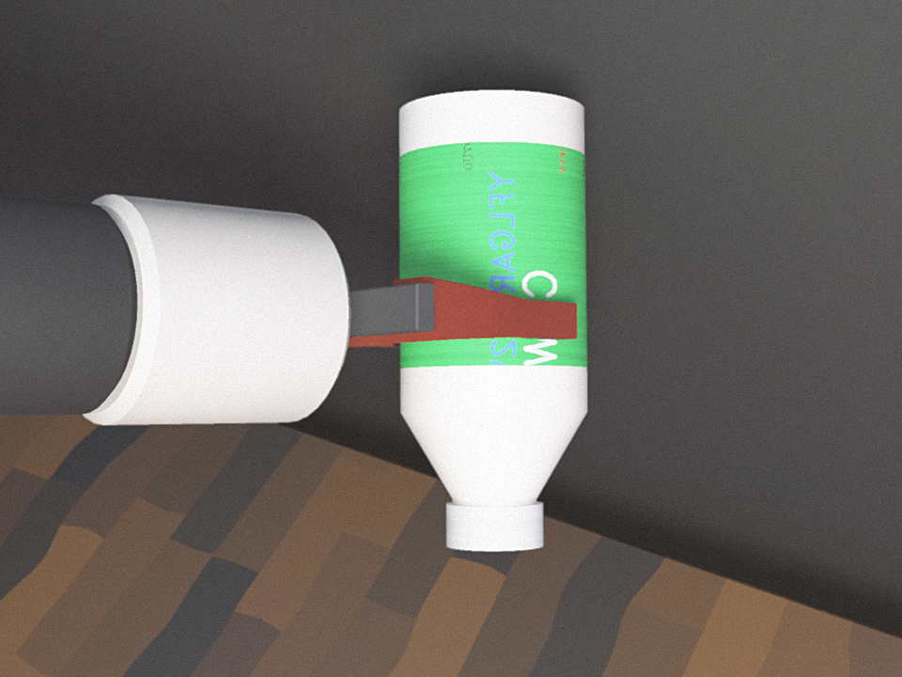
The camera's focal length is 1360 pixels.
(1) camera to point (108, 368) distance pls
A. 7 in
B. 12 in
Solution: B.
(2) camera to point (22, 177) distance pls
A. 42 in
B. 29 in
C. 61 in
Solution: B.
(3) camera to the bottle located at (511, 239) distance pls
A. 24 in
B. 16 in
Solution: B.
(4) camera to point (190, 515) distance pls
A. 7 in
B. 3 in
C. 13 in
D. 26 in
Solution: D.
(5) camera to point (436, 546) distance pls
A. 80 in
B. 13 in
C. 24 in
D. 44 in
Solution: C.
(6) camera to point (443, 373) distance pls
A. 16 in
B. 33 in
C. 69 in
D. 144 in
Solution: A.
